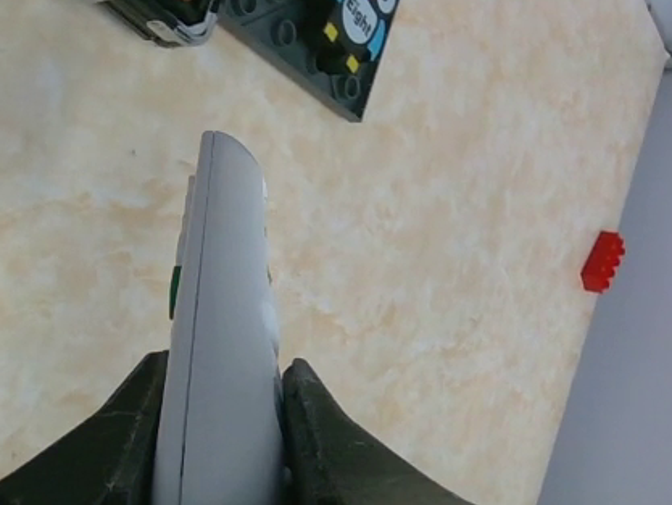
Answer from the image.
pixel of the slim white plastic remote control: (x=223, y=254)
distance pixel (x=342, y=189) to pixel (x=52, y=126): 208 millimeters.
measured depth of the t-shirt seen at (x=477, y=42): No t-shirt visible.
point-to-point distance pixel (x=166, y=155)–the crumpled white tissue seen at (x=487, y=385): Can't see any crumpled white tissue.
